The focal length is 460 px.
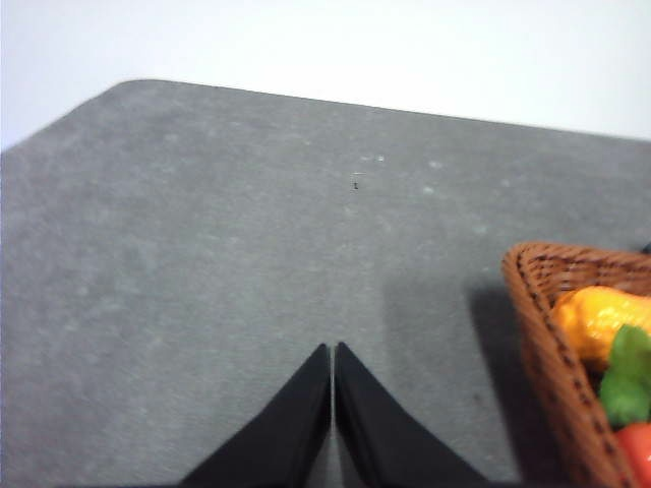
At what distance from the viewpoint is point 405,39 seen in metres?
0.67

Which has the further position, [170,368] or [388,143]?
[388,143]

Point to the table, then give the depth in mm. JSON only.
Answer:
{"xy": [203, 254], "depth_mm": 353}

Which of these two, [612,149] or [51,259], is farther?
[612,149]

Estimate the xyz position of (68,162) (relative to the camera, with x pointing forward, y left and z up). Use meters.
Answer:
(0.450, 0.262, 0.079)

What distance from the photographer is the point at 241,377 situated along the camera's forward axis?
261 millimetres

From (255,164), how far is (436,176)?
0.672ft

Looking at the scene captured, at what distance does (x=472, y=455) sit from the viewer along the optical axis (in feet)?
0.79

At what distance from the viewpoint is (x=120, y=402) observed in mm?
239

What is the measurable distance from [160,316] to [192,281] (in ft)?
0.13

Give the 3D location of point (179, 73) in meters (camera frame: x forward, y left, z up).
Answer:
(0.704, 0.241, 0.257)

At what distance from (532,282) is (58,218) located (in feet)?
1.15

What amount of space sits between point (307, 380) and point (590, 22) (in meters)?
0.74

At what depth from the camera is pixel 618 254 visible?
300 millimetres

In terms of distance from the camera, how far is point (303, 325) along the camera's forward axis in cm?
30.2

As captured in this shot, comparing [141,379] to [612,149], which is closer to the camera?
[141,379]

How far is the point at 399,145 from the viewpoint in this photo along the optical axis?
0.60 meters

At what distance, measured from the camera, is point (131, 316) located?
290 millimetres
